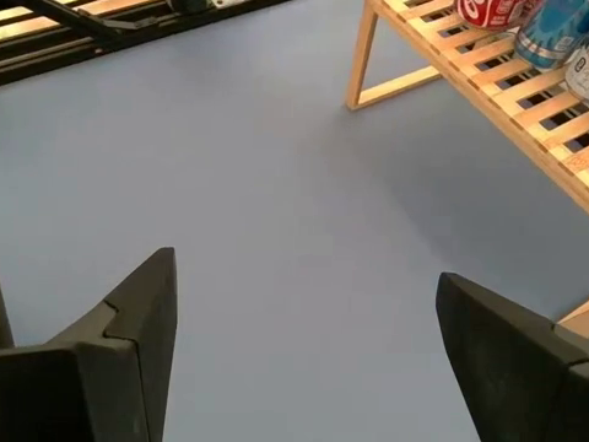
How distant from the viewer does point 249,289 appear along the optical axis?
1.388 ft

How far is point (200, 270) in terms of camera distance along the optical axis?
43.2 centimetres

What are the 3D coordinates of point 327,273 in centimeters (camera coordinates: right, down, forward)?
(3.6, 5.7, 43.7)

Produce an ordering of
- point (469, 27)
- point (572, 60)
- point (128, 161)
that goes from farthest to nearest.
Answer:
point (128, 161)
point (469, 27)
point (572, 60)

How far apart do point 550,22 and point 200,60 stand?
467 millimetres

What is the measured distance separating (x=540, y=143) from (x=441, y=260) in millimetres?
175

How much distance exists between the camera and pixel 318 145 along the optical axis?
0.54 meters

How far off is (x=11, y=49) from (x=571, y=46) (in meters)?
0.71

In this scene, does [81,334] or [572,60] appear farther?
[572,60]

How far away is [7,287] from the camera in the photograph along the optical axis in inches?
16.15

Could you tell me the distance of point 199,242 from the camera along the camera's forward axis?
1.478 ft

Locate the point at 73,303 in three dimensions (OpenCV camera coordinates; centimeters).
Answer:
(-22.6, 8.5, 40.5)

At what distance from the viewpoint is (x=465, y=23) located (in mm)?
398

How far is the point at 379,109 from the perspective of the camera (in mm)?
577

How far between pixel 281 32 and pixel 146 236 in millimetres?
422

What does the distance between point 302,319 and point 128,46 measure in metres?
0.51

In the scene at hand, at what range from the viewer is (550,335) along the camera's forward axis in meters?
0.07

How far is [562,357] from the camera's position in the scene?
0.06 metres

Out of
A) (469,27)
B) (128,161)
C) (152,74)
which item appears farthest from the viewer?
(152,74)

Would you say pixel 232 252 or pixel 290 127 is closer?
pixel 232 252

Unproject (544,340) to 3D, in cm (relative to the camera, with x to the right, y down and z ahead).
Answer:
(4.3, 2.0, 6.7)

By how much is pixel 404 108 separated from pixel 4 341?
0.56m

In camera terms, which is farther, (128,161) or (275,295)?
(128,161)
